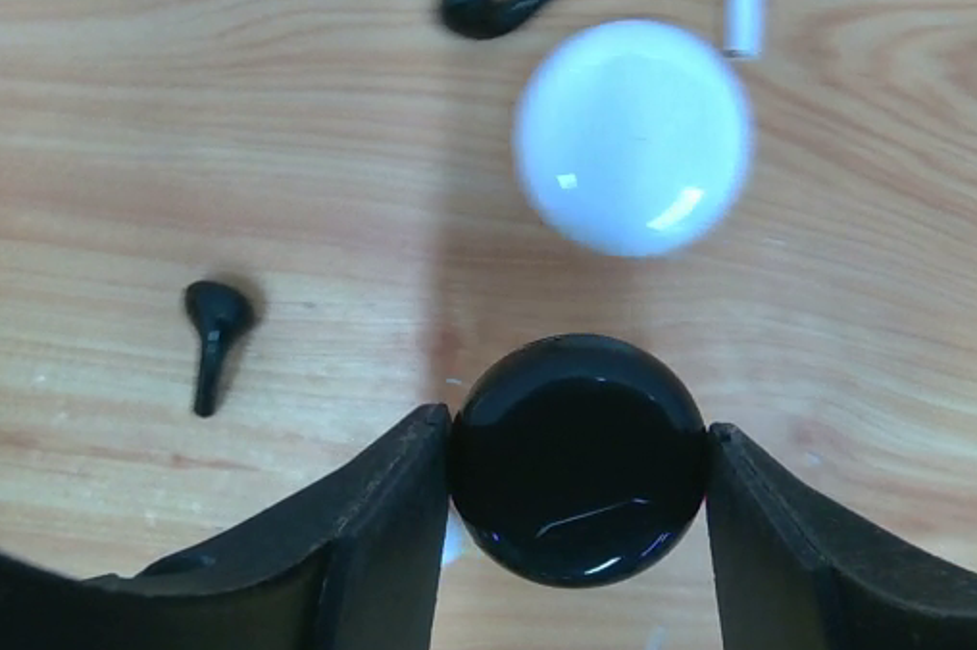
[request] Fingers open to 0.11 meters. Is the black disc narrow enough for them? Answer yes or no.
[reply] yes
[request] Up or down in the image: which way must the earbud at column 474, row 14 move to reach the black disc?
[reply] down
